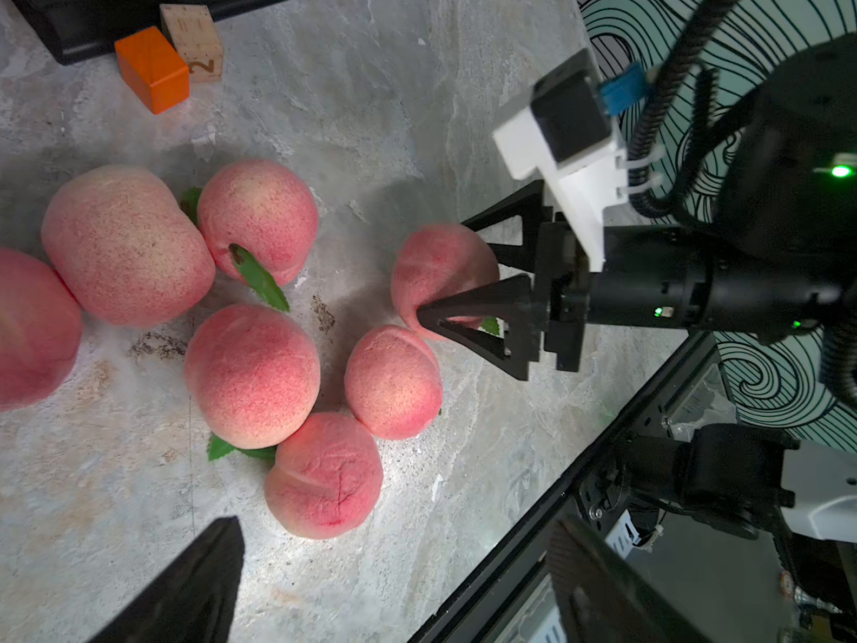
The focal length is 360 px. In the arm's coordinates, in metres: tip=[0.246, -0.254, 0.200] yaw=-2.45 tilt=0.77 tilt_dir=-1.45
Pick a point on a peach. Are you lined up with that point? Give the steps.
Peach: at (325, 474)
Going straight down, the gripper lands at: (281, 448)
Error right in the picture ≈ 0.021 m
Error up in the picture ≈ -0.012 m
Picture right, in the arm's axes = (cos(yaw), sin(yaw)) = (cos(-2.45), sin(-2.45)) = (-0.770, -0.638)
Picture up, in the arm's axes = (-sin(yaw), cos(yaw)) = (0.638, -0.770)
Move = error right * picture right + error up * picture up = 0.021 * (-0.770, -0.638) + (-0.012) * (0.638, -0.770) = (-0.024, -0.004) m
Goal = tip + move = (0.246, -0.254) + (-0.024, -0.004) = (0.222, -0.258) m
Distance to move = sqrt((-0.024)^2 + (-0.004)^2) = 0.024 m
Lined up (within 0.02 m)? 0.024 >= 0.02, so no
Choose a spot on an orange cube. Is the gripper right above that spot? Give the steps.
Orange cube: at (152, 66)
Going straight down, the gripper lands at: (281, 448)
Error right in the picture ≈ -0.088 m
Error up in the picture ≈ 0.225 m
Picture right, in the arm's axes = (cos(yaw), sin(yaw)) = (cos(-2.45), sin(-2.45)) = (-0.770, -0.638)
Picture up, in the arm's axes = (-sin(yaw), cos(yaw)) = (0.638, -0.770)
Move = error right * picture right + error up * picture up = -0.088 * (-0.770, -0.638) + 0.225 * (0.638, -0.770) = (0.211, -0.117) m
Goal = tip + move = (0.246, -0.254) + (0.211, -0.117) = (0.457, -0.371) m
Distance to move = sqrt(0.211^2 + (-0.117)^2) = 0.241 m
Lined up (within 0.02 m)? 0.241 >= 0.02, so no
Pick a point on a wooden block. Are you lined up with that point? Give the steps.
Wooden block: at (189, 28)
Going straight down, the gripper lands at: (281, 448)
Error right in the picture ≈ -0.070 m
Error up in the picture ≈ 0.256 m
Picture right, in the arm's axes = (cos(yaw), sin(yaw)) = (cos(-2.45), sin(-2.45)) = (-0.770, -0.638)
Picture up, in the arm's axes = (-sin(yaw), cos(yaw)) = (0.638, -0.770)
Move = error right * picture right + error up * picture up = -0.070 * (-0.770, -0.638) + 0.256 * (0.638, -0.770) = (0.217, -0.152) m
Goal = tip + move = (0.246, -0.254) + (0.217, -0.152) = (0.463, -0.406) m
Distance to move = sqrt(0.217^2 + (-0.152)^2) = 0.265 m
Lined up (within 0.02 m)? 0.265 >= 0.02, so no
